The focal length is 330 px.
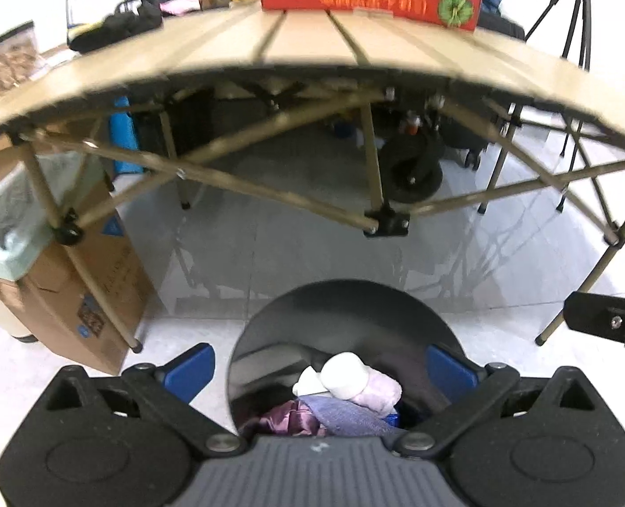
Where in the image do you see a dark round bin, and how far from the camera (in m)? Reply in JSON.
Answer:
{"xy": [346, 317], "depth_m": 0.383}

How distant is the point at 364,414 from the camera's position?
0.38m

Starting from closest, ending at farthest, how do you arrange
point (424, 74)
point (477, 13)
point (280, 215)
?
point (424, 74), point (477, 13), point (280, 215)

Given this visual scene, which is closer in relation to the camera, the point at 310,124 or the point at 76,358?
the point at 76,358

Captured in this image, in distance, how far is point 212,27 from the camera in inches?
11.30

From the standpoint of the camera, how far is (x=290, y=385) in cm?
44.2

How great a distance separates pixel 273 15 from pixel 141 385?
442 mm

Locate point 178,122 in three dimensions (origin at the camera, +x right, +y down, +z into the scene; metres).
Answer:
(-0.314, -0.308, 0.689)

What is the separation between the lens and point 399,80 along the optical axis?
15.9 cm

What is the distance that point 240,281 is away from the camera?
68.2 centimetres

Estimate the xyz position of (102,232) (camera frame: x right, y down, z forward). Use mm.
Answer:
(-342, -37, 463)

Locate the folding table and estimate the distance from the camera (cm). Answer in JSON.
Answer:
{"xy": [305, 42], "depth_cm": 19.4}

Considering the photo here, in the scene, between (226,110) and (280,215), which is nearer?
(280,215)

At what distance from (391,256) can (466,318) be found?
0.718ft

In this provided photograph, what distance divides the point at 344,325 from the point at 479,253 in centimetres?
52.0

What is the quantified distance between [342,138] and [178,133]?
1.957ft

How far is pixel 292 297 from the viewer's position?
0.33 meters

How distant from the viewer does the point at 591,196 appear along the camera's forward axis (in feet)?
3.25

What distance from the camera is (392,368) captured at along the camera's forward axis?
41.3 cm
